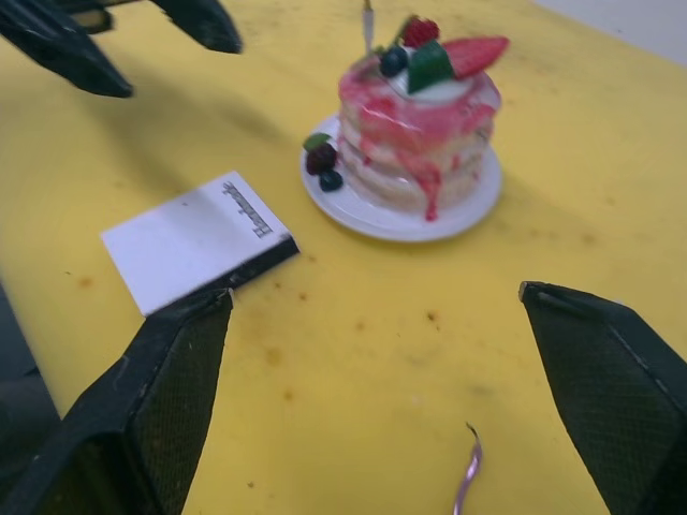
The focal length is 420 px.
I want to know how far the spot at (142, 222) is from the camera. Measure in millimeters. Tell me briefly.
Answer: About 231 mm.
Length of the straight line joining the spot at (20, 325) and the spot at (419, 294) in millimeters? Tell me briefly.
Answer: Looks like 198 mm.
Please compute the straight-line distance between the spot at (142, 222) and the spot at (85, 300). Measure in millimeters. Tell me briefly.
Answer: Straight line: 50 mm.
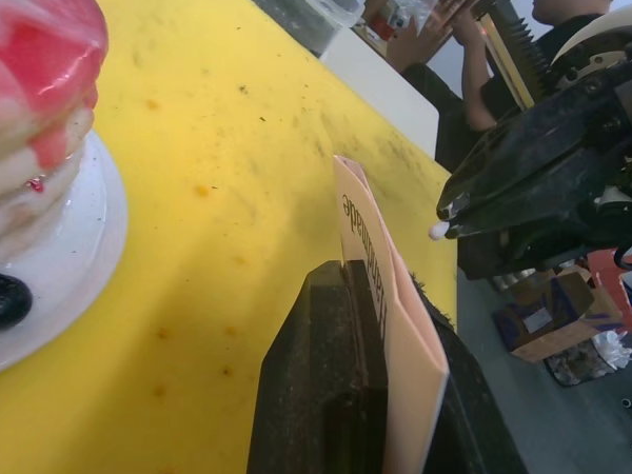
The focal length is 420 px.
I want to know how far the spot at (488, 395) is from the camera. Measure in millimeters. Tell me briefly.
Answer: About 60 mm.
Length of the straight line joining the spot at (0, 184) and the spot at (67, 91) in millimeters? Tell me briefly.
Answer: Looks like 23 mm.
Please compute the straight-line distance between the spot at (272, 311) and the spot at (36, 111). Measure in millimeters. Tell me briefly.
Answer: Straight line: 100 mm.
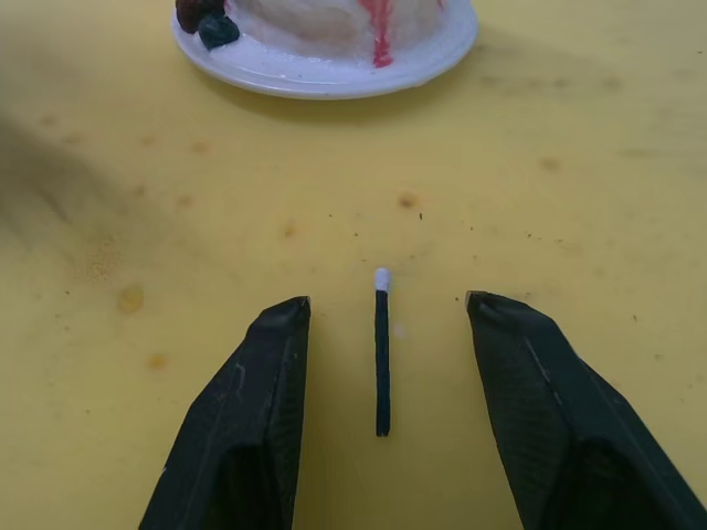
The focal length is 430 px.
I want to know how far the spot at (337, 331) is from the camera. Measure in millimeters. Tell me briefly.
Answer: About 102 mm.
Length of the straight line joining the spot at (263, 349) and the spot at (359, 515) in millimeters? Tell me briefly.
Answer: Looks like 36 mm.
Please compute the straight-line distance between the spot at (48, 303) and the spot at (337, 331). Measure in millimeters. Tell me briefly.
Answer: Straight line: 72 mm.
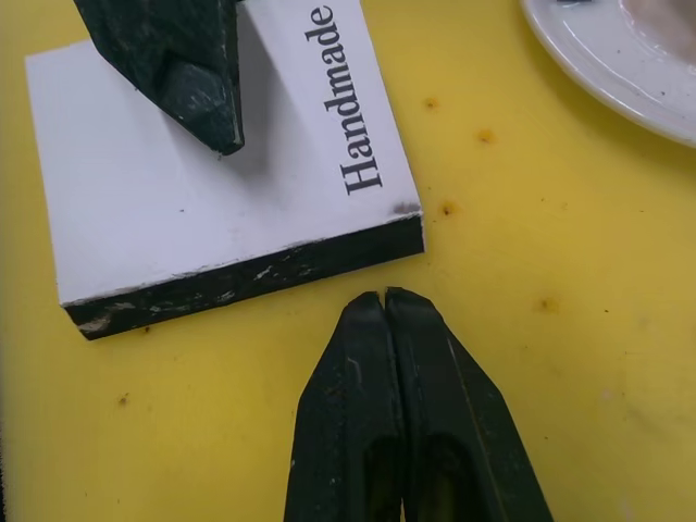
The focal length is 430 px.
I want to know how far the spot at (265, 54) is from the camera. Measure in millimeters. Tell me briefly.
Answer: About 106 mm.
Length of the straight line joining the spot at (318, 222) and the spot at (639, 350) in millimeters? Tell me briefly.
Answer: Looks like 78 mm.
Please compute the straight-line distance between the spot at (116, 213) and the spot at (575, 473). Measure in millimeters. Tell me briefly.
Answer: Straight line: 116 mm.
